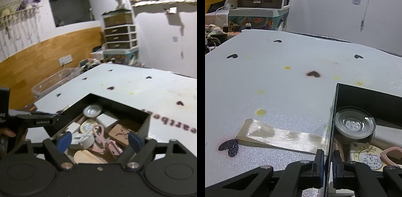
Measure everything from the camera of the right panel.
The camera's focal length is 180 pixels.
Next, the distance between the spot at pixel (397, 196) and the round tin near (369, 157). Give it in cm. Straight line: 14.0 centimetres.
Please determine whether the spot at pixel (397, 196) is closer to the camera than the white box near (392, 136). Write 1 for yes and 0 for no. 1
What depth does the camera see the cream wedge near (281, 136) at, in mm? It's roughly 235 millimetres from the lens.
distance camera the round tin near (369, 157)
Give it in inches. Looks like 7.6 inches.
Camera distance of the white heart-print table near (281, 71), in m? Somewhere near 0.386 metres.
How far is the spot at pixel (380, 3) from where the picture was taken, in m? About 1.057 metres from the camera.
